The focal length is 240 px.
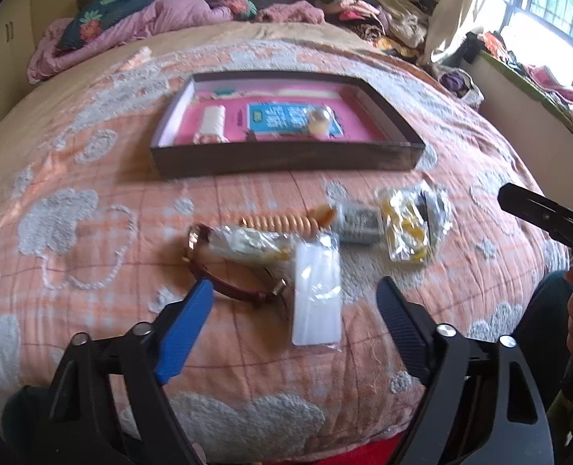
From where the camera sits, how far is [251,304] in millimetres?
169

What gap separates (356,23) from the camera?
43.13 inches

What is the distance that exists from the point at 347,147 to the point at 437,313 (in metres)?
0.179

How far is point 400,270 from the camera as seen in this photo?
195 mm

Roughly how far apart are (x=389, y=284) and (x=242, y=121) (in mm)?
272

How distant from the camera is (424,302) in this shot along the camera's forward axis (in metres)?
0.179

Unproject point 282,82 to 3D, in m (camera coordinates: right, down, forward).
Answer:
(-0.007, -0.255, 0.356)

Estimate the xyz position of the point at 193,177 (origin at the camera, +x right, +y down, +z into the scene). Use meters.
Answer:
(-0.093, -0.054, 0.225)

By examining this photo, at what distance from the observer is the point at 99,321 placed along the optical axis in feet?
0.461

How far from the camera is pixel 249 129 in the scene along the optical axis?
27.7 centimetres

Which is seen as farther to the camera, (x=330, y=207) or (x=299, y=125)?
(x=299, y=125)

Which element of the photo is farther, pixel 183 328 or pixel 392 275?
pixel 392 275

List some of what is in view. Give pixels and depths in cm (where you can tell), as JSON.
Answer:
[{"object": "orange bedspread", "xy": [96, 189], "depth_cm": 20.7}, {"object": "clear flat packet", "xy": [316, 294]}]

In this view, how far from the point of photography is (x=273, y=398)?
0.138m

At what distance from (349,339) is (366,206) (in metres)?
0.113

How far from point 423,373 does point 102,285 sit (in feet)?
0.718

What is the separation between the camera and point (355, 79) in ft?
1.181

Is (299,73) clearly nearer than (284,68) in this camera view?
Yes
